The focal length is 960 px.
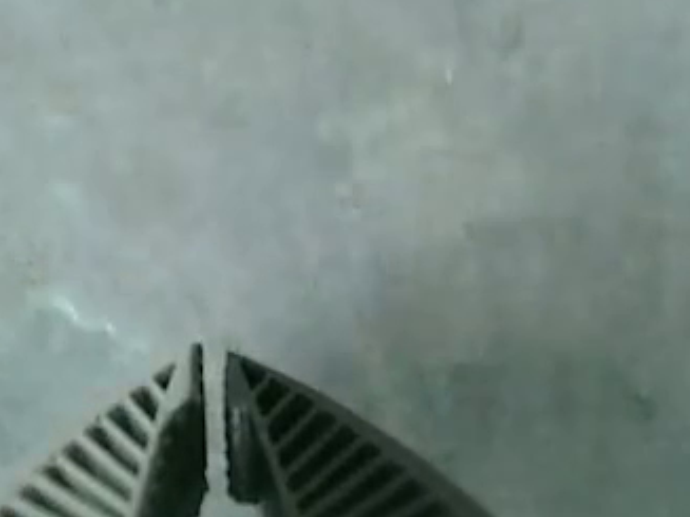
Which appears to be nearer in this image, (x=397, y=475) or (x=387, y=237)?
(x=397, y=475)

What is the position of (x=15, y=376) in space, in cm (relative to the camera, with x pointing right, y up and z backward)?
(-5.5, -2.0, -15.9)

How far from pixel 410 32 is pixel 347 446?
8.4 centimetres

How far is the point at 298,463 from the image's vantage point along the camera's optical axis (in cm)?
10.5

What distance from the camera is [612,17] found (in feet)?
0.557

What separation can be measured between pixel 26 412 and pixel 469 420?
7.3 centimetres

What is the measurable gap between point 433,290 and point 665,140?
1.86 inches

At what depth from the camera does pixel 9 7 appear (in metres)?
0.169

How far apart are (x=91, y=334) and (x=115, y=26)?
55mm

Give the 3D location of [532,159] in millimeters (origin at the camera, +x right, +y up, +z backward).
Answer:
(31, 17, -164)

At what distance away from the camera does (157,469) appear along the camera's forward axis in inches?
4.10

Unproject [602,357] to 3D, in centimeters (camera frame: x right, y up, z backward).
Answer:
(4.1, -1.6, -15.9)

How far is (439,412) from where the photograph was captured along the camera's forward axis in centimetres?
15.7

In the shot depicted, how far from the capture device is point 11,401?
6.24 inches

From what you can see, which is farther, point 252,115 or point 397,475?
point 252,115

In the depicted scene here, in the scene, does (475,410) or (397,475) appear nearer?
(397,475)

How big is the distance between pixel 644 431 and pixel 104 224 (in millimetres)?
94

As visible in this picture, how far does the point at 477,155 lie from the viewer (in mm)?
163

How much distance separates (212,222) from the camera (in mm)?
162

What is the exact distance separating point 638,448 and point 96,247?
0.094 meters

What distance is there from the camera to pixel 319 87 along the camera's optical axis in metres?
0.164
